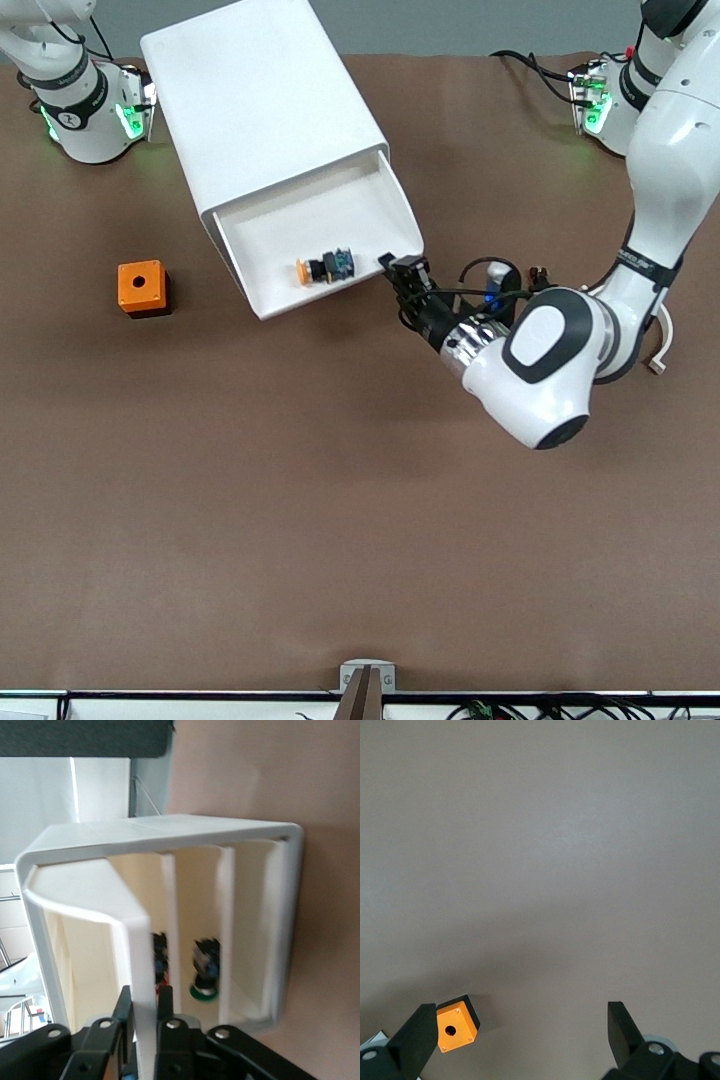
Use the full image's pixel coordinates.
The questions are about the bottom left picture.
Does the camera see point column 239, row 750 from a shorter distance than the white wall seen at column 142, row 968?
Nope.

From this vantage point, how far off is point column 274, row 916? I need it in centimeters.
I'd say 36.3 cm.

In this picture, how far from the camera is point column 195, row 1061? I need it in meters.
Close to 0.105 m.

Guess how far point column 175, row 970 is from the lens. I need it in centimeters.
I'd estimate 33.1 cm.

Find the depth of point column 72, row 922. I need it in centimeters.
Estimated at 35.5 cm.

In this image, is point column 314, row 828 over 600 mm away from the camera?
Nope.

